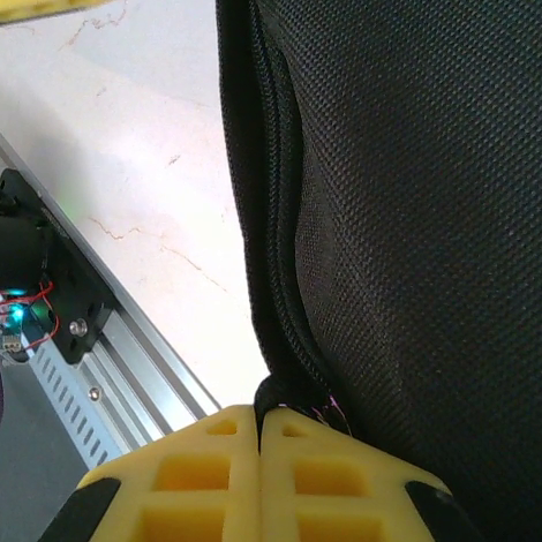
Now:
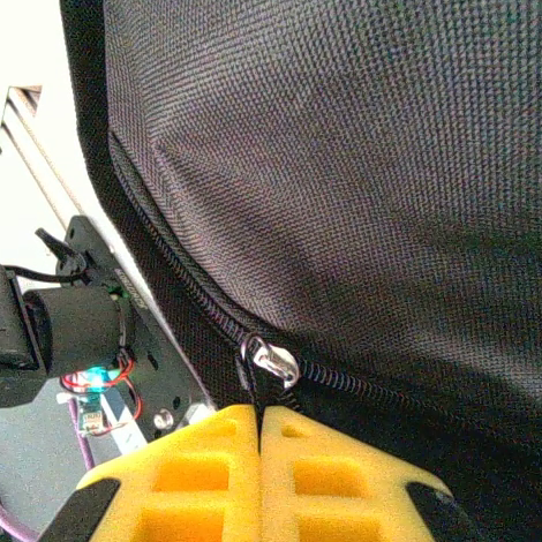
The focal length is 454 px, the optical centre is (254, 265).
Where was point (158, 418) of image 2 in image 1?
[73, 325]
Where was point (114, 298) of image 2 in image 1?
[40, 228]
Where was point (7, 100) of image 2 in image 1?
out of view
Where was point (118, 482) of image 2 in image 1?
on the gripper
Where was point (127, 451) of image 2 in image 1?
[43, 378]
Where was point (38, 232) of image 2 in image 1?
out of view
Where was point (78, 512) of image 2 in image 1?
on the gripper
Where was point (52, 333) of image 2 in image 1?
out of view
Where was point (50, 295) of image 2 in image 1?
out of view
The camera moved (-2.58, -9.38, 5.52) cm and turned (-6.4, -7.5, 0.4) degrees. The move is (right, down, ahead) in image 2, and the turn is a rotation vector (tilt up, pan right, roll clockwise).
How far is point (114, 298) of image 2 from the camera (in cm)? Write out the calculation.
In image 1: (40, 228)
Lens distortion: small
With the camera's turn undone = (40, 228) rotated by (6.4, 7.5, -0.4) degrees = (106, 181)
Shift in y = 181 − 298 = -117 px
Pixels from centre = 181 − 265 = -84 px
Depth = (focal length × move down − pixels from centre × move ahead) ÷ shift = (454 × (-9.38) − (-84) × 5.52) ÷ (-117) = (-4258.52 − (-463.68)) ÷ (-117) = -3794.84 ÷ (-117) = 32.4 cm
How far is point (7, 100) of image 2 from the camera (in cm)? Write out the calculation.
In image 1: out of view, so can't triangulate
Depth ≈ 49.5 cm
